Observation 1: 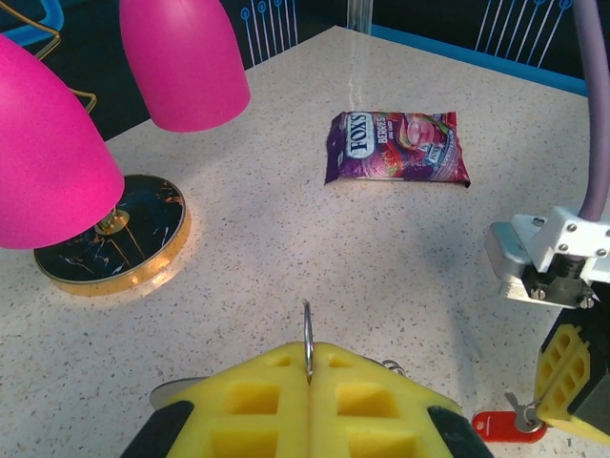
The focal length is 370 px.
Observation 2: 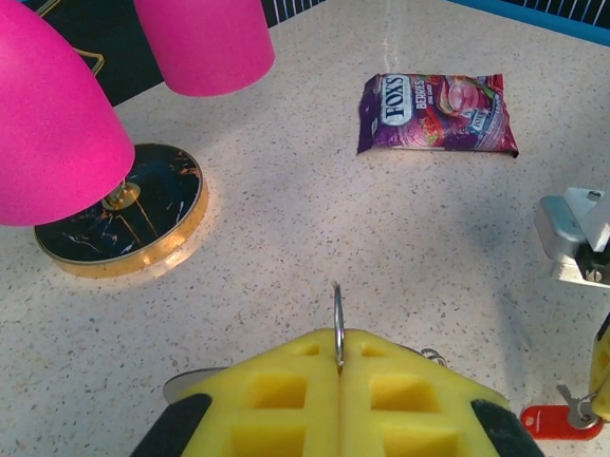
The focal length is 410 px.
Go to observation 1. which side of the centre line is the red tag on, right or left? Right
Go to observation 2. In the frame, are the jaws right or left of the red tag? Left
